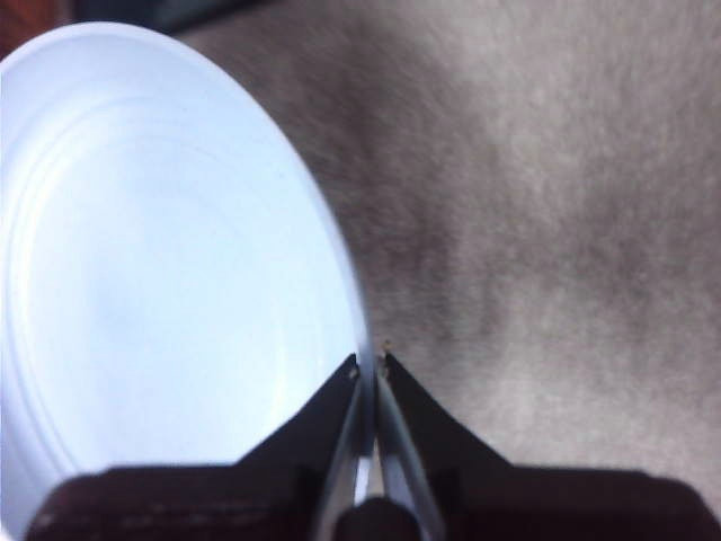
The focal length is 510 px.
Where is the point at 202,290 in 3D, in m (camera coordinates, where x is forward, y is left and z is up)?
(0.170, 0.056, -0.007)

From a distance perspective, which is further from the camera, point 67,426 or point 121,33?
point 67,426

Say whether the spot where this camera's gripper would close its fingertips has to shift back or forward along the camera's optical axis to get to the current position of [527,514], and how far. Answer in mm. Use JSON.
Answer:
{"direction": "back", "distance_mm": 70}

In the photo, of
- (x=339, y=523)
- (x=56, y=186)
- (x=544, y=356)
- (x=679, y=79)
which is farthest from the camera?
(x=56, y=186)

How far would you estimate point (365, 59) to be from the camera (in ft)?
0.63

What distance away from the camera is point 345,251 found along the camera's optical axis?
0.13m

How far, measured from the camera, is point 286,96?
21.2 cm

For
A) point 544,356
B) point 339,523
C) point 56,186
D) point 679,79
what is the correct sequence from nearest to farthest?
point 339,523
point 679,79
point 544,356
point 56,186

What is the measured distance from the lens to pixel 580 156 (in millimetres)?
155

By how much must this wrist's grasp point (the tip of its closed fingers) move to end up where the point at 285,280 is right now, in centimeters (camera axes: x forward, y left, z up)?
(3.3, 2.7, 2.6)

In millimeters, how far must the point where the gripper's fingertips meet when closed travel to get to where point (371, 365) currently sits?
8

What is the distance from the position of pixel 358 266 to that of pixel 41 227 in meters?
0.12

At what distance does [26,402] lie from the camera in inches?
7.96

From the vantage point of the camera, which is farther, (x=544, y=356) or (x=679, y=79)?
(x=544, y=356)

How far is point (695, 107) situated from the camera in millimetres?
139

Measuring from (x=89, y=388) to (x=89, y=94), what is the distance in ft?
0.35

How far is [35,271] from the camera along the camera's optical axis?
0.643 ft

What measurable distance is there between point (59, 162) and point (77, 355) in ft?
0.24

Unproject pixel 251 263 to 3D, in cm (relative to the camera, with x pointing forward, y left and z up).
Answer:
(16.1, 3.7, 0.2)

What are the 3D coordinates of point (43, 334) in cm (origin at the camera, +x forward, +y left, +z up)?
(20.0, 12.8, -2.6)

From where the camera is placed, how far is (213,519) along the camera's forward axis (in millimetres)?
53

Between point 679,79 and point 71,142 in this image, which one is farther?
point 71,142

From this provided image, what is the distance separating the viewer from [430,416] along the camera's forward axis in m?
0.10

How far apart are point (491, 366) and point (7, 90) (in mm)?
185

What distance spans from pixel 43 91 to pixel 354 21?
0.362 feet

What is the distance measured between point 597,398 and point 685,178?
69 millimetres

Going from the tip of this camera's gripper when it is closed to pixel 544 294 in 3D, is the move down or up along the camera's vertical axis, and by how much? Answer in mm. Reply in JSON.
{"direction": "up", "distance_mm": 21}
